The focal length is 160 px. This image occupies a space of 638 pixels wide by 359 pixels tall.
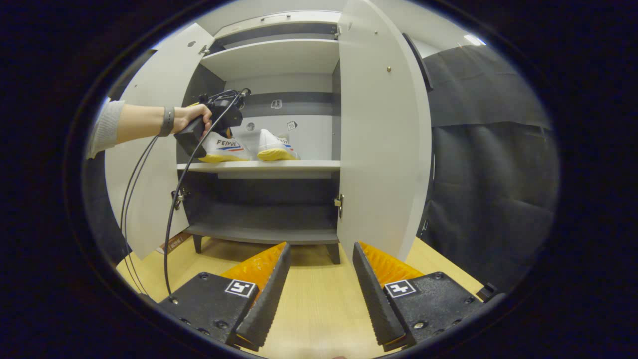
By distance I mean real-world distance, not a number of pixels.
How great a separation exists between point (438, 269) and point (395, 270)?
0.47 m

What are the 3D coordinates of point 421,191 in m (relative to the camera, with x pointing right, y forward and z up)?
(0.086, 0.115, -0.007)

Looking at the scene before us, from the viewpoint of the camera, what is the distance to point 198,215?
417 mm

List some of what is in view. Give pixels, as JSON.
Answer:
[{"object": "light wooden floor", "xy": [319, 309]}]

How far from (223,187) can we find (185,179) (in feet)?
0.75

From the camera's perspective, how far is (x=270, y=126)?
0.57 meters

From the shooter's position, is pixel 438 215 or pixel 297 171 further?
pixel 438 215

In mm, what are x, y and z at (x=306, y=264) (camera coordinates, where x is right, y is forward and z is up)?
(-38, 409, -268)

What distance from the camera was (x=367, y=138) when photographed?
20.5 cm

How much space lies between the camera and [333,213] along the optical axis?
1.695 feet

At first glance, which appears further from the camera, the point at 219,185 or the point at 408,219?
the point at 219,185

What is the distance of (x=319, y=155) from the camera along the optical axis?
2.018 ft

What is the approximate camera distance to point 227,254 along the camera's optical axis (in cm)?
41.0

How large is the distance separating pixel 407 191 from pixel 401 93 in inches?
4.12

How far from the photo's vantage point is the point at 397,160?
0.459 feet

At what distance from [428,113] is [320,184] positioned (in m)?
0.52

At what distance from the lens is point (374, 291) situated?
0.07 meters

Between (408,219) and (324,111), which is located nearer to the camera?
(408,219)
